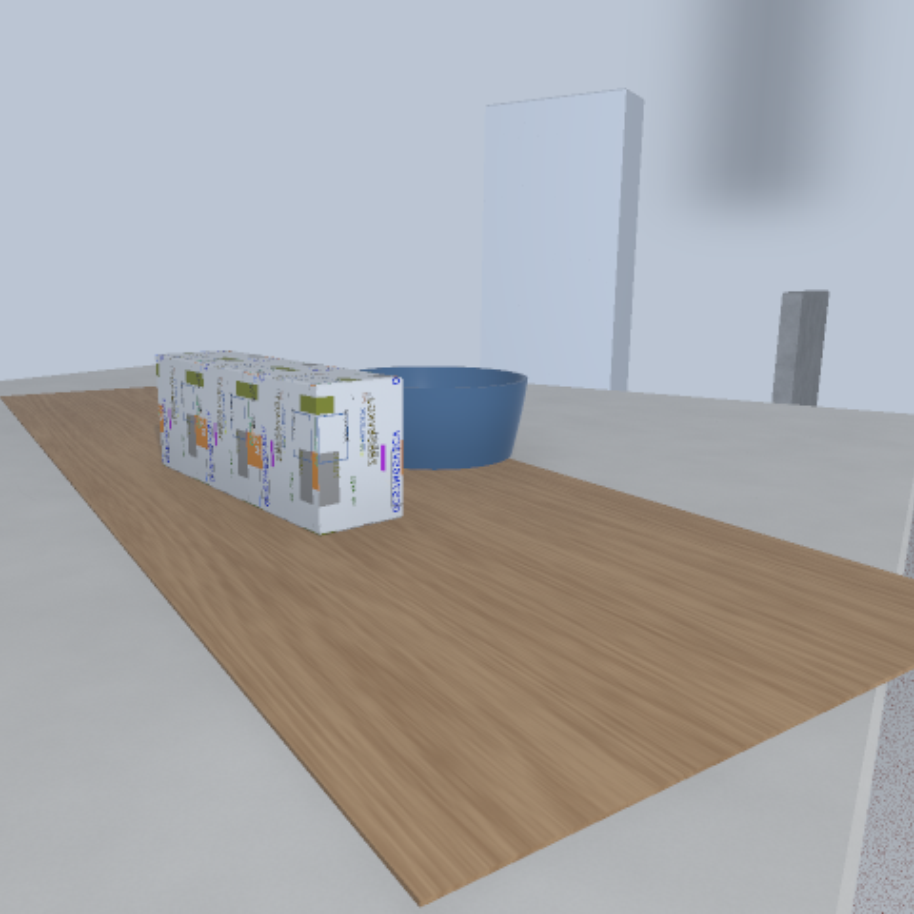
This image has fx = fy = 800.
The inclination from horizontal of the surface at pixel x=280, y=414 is 90 degrees.
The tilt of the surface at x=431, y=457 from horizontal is 78 degrees.
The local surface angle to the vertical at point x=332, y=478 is 0 degrees.
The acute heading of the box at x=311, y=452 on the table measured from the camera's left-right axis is 48 degrees.
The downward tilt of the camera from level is 12 degrees.
